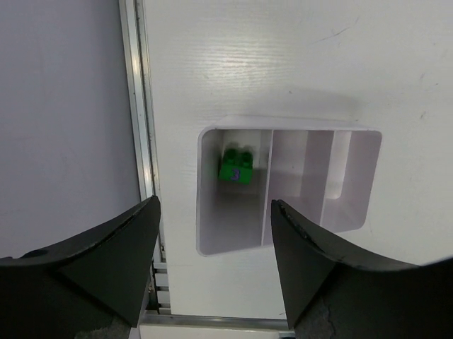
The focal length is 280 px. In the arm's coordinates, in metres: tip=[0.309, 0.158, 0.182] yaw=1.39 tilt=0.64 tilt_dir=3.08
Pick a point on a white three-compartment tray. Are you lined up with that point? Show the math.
White three-compartment tray: at (315, 165)
Spot straight below the gripper: (234, 151)
Offset right in the image ≈ 0.083 m
Offset up in the image ≈ -0.007 m
Image right, in the arm's axes = (cos(yaw), sin(yaw)) = (cos(1.39), sin(1.39)) = (0.180, 0.984)
Image up, in the arm's axes = (-sin(yaw), cos(yaw)) = (-0.984, 0.180)
Move = offset right * image right + offset up * image up = 0.083 * (0.180, 0.984) + (-0.007) * (-0.984, 0.180) = (0.022, 0.080) m
New position = tip + move = (0.309, 0.158) + (0.022, 0.080) = (0.331, 0.238) m
Length of the move = sqrt(0.022^2 + 0.080^2) = 0.083 m
Lined up (within 0.02 m)? 0.083 >= 0.02, so no
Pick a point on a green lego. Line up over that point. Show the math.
Green lego: at (236, 167)
Spot straight below the gripper: (234, 151)
Offset right in the image ≈ 0.004 m
Offset up in the image ≈ -0.014 m
Image right, in the arm's axes = (cos(yaw), sin(yaw)) = (cos(1.39), sin(1.39)) = (0.180, 0.984)
Image up, in the arm's axes = (-sin(yaw), cos(yaw)) = (-0.984, 0.180)
Move = offset right * image right + offset up * image up = 0.004 * (0.180, 0.984) + (-0.014) * (-0.984, 0.180) = (0.014, 0.001) m
New position = tip + move = (0.309, 0.158) + (0.014, 0.001) = (0.323, 0.159) m
Length of the move = sqrt(0.014^2 + 0.001^2) = 0.014 m
Lined up already (within 0.02 m)? 0.014 < 0.02, so yes
